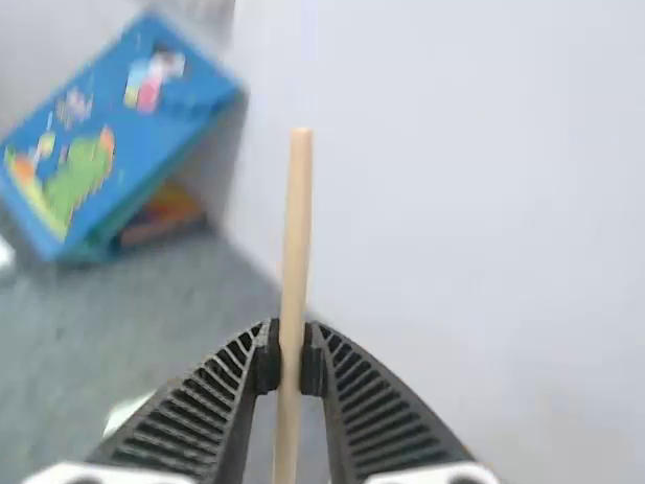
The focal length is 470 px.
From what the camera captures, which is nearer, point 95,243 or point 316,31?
point 316,31

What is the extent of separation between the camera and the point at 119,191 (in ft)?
1.648

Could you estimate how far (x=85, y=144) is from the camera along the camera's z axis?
1.741ft

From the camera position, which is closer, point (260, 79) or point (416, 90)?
point (416, 90)

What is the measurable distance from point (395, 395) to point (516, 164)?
298 mm

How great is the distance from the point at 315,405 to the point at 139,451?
0.405 meters

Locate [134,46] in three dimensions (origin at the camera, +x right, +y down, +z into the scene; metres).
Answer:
(-0.217, -0.225, 0.550)

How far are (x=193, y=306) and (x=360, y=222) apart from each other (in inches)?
8.09

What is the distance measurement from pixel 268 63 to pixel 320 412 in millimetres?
350

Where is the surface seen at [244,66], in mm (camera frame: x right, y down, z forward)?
(-82, -185, 499)

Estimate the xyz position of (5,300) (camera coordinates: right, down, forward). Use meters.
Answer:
(-0.309, 0.057, 0.465)

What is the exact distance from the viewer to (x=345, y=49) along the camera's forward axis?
16.33 inches

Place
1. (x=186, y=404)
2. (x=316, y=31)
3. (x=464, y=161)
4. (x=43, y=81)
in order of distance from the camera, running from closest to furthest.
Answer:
(x=186, y=404) < (x=464, y=161) < (x=316, y=31) < (x=43, y=81)

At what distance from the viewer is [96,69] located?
0.557 meters

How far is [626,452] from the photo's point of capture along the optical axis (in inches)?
14.40

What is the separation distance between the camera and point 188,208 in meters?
0.617

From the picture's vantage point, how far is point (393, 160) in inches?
16.51

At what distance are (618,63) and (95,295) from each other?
1.627 feet

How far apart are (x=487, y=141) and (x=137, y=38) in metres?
0.423

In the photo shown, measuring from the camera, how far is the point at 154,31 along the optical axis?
549 millimetres

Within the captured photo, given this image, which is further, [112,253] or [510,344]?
[112,253]

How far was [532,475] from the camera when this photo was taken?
430mm

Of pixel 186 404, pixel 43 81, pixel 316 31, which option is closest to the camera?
pixel 186 404
